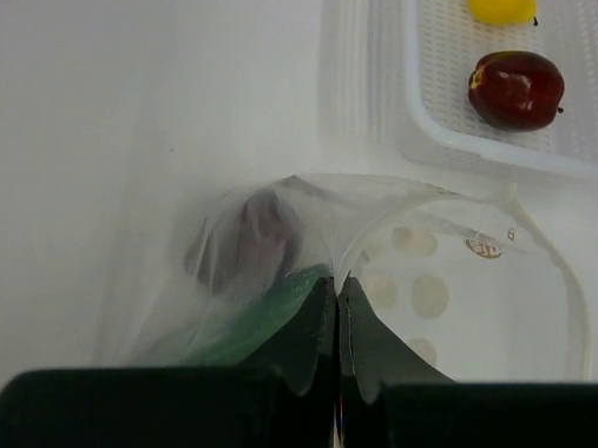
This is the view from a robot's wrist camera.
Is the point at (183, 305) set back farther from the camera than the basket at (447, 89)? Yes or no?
No

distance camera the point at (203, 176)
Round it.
40 cm or so.

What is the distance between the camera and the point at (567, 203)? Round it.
Roughly 47 cm.

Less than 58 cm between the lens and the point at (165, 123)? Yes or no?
Yes

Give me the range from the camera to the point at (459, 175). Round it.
I'd say 45 cm.

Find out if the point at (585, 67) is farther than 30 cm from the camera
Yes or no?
Yes

